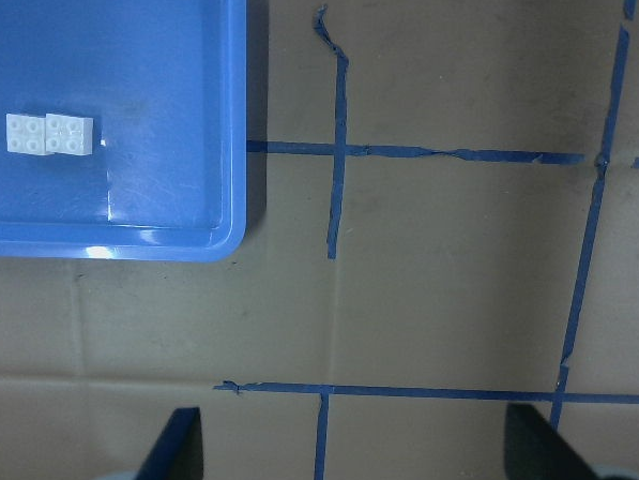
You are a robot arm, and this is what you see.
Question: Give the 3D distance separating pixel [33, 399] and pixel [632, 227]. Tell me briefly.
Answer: Straight line: 60.7 cm.

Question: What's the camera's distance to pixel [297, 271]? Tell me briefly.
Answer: It's about 47.1 cm away.

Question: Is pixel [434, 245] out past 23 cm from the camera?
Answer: Yes.

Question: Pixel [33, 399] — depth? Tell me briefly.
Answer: Its depth is about 50.1 cm.

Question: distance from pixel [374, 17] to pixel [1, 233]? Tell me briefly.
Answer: It comes to 37.7 cm.

